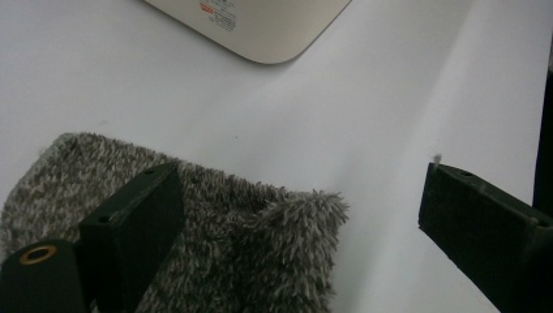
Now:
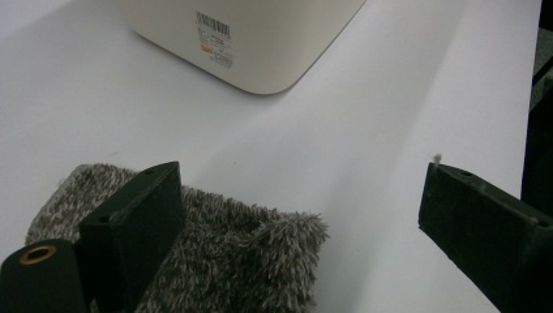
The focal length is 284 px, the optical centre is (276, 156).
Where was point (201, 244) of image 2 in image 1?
[201, 224]
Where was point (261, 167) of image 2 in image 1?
[265, 142]
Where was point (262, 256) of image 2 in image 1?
[274, 238]
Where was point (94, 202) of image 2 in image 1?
[80, 175]
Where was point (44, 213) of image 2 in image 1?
[23, 185]
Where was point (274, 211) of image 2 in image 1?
[282, 190]
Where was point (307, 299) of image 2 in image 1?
[326, 287]
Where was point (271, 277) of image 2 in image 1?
[286, 262]
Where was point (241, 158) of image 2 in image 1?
[243, 132]
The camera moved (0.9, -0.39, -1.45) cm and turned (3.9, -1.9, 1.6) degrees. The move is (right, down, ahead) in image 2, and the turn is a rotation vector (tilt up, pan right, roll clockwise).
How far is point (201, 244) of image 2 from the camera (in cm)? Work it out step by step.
In image 1: (201, 224)
Lens distortion: small
With the camera's turn undone = (201, 224) rotated by (-3.9, 1.9, -1.6) degrees = (212, 246)
Shift in x = 212 − 201 = 11 px
Pixels from centre = 212 − 276 = -64 px
Depth = (focal length × move right − pixels from centre × move ahead) ÷ shift = (284 × 0.9 − (-64) × (-1.45)) ÷ 11 = (255.6 − 92.8) ÷ 11 = 162.8 ÷ 11 = 14.8 cm
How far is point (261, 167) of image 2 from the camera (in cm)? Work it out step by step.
In image 1: (265, 142)
Lens distortion: small
With the camera's turn undone = (265, 142) rotated by (-3.9, 1.9, -1.6) degrees = (274, 162)
Shift in x = 274 − 261 = 13 px
Pixels from centre = 274 − 276 = -2 px
Depth = (focal length × move right − pixels from centre × move ahead) ÷ shift = (284 × 0.9 − (-2) × (-1.45)) ÷ 13 = (255.6 − 2.9) ÷ 13 = 252.7 ÷ 13 = 19.4 cm
